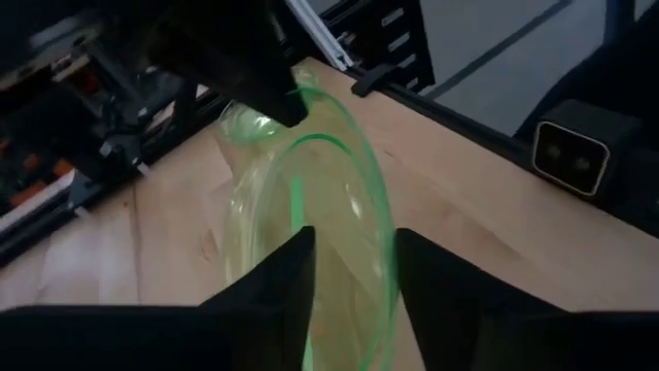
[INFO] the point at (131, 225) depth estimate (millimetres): 417
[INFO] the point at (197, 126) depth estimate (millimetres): 512
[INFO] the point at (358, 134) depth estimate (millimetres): 349
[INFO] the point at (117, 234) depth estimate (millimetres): 415
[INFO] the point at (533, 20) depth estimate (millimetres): 1804
